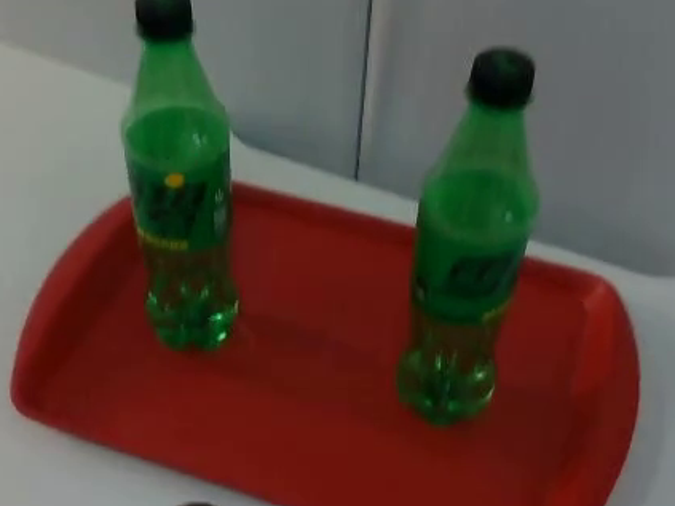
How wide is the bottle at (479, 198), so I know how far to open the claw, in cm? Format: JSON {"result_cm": 5.7}
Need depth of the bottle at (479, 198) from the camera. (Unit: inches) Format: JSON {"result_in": 19.4}
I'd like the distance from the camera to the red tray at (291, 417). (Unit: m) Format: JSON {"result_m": 0.614}
